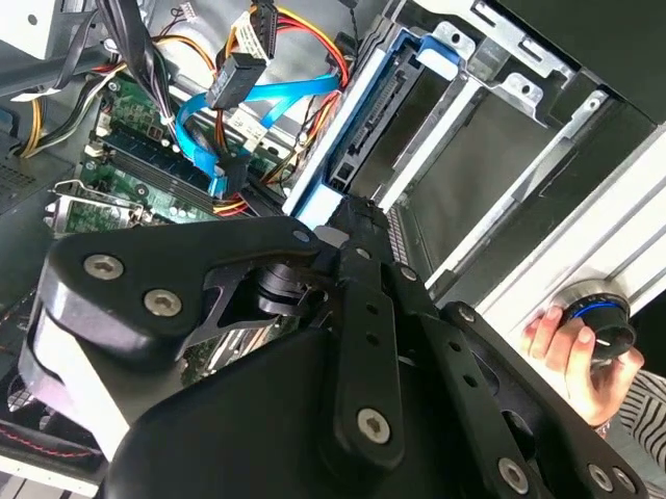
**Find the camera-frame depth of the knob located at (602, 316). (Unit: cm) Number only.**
38.1

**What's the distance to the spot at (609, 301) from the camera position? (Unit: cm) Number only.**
38.8

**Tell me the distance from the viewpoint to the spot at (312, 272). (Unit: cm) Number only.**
11.1

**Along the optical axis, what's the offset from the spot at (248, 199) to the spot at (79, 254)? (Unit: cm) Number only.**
-19.9

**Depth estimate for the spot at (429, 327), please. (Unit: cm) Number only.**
9.7

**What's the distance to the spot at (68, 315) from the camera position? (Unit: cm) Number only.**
6.5

